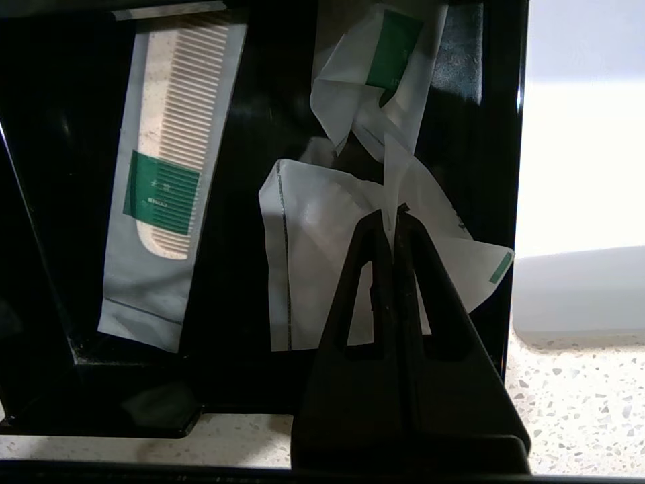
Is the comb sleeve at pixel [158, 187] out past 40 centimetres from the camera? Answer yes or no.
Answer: No
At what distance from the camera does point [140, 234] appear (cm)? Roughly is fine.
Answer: I'd estimate 19 centimetres.
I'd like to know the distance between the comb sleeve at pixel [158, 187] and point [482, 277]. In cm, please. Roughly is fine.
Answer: That's roughly 13 centimetres.
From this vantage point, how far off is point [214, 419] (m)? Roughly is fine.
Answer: Point [214, 419] sits about 0.23 metres away.
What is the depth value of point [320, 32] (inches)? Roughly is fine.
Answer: 6 inches from the camera.
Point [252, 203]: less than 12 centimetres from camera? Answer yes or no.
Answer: No
